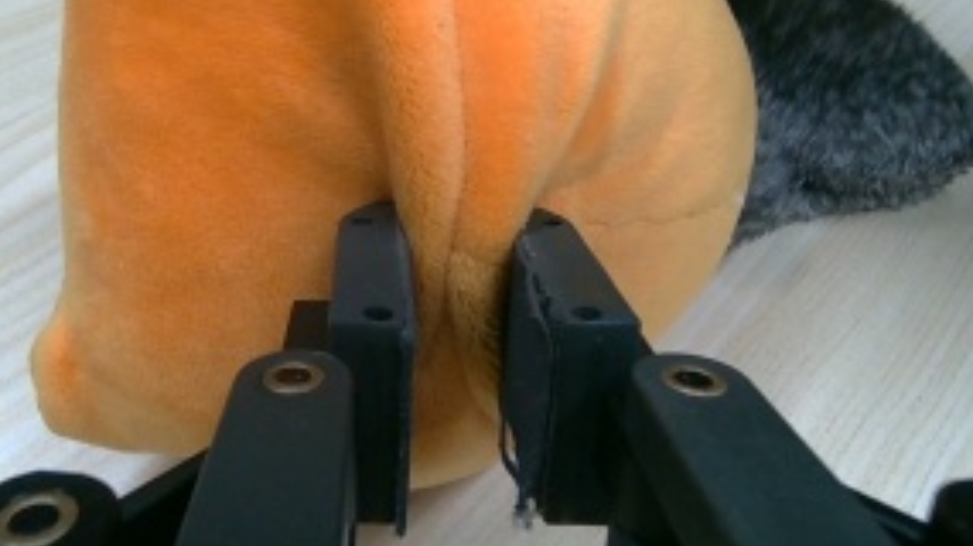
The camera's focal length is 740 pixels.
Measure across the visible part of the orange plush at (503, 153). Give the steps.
Real span ≈ 11.5 cm
Endpoints: (60, 145), (753, 158)
Span in the image = √((753 - 60)² + (158 - 145)²) = 693 px
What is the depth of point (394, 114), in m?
0.092
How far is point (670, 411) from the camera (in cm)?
6.6
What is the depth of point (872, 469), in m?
0.166
